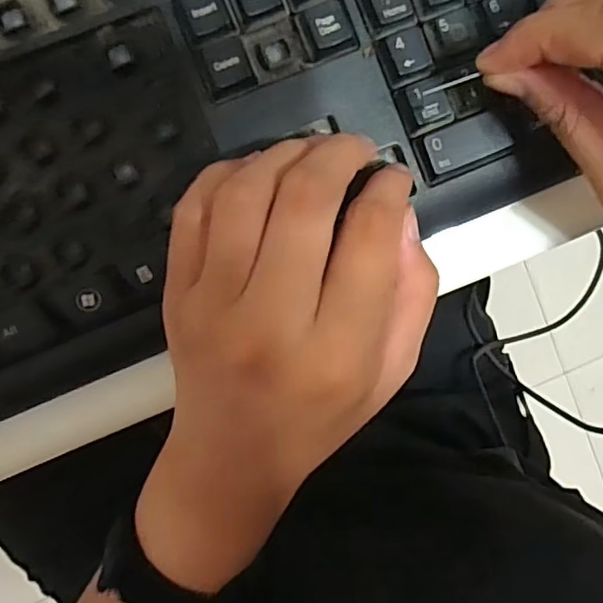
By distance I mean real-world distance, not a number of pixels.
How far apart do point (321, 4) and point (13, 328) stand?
153mm

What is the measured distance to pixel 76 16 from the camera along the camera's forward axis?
0.632ft

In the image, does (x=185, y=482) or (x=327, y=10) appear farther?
(x=185, y=482)

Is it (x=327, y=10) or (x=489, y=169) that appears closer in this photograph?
(x=327, y=10)

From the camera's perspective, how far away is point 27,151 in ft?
0.66

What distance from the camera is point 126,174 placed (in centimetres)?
20.4

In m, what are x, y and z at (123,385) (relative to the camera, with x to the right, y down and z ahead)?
(-0.072, 0.032, 0.242)

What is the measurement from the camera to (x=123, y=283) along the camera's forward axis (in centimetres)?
20.0

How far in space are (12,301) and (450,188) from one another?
6.36 inches

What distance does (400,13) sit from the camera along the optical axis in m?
0.19

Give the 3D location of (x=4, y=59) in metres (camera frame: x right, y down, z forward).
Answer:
(-0.104, -0.085, 0.193)

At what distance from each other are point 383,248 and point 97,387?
13.5 centimetres

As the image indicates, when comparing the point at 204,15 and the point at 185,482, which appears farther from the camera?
the point at 185,482

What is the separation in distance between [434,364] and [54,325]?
312 millimetres

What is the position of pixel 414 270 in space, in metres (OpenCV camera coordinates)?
(0.038, -0.011, 0.190)

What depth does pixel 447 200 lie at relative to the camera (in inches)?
8.39

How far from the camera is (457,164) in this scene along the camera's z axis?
8.03 inches

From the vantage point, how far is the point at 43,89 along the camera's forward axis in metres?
0.19

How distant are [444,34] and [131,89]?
114 mm

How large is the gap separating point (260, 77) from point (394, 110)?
50 millimetres

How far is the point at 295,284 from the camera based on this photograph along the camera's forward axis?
0.16m
